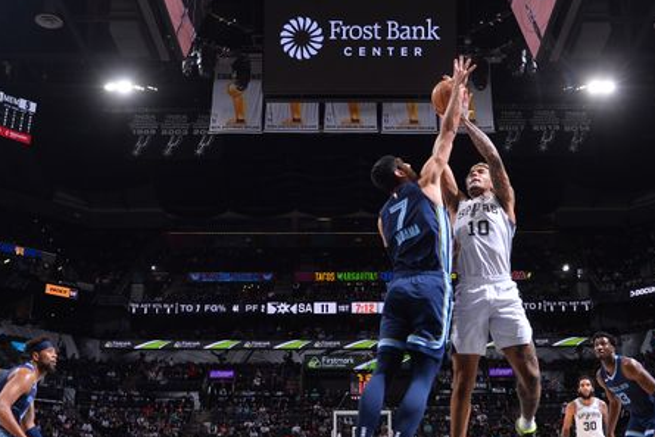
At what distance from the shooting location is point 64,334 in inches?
1483

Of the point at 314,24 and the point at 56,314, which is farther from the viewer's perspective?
the point at 56,314

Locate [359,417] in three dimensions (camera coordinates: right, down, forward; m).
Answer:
(0.20, 1.20, 4.96)

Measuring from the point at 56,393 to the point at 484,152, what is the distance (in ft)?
99.6

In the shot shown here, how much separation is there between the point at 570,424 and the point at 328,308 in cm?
2651

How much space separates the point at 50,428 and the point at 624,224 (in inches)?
1021

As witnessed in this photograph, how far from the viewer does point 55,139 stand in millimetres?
32104

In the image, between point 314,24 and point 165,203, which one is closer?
point 314,24

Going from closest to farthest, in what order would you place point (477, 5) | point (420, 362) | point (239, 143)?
point (420, 362)
point (477, 5)
point (239, 143)

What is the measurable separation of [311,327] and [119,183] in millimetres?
10800

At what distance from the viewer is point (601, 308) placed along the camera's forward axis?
36905mm

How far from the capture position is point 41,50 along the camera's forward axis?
21.0 m

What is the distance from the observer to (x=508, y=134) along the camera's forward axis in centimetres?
2725

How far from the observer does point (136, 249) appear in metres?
39.3

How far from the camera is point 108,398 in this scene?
34013mm

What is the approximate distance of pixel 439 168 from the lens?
17.6ft

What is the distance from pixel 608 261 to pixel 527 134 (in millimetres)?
11376

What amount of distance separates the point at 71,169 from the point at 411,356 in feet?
107

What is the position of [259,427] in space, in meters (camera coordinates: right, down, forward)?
(-2.54, 7.96, 31.72)

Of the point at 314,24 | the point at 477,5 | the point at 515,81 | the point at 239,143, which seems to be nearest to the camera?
the point at 314,24

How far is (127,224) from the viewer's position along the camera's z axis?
39223mm

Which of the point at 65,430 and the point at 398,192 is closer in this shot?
the point at 398,192

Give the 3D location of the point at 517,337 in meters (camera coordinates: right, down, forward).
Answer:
(1.29, 0.81, 5.47)
